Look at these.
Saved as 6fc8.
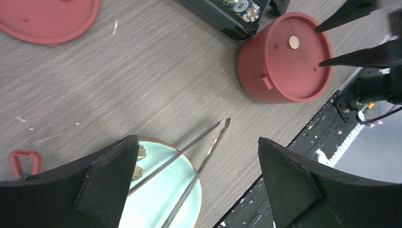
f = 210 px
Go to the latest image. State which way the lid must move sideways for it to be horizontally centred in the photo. left
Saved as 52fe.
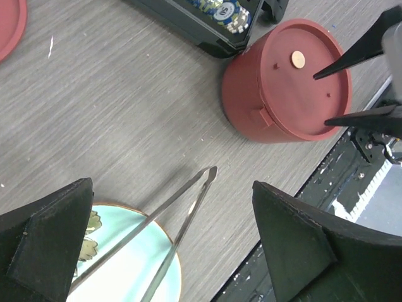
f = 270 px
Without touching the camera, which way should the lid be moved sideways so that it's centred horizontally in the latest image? left
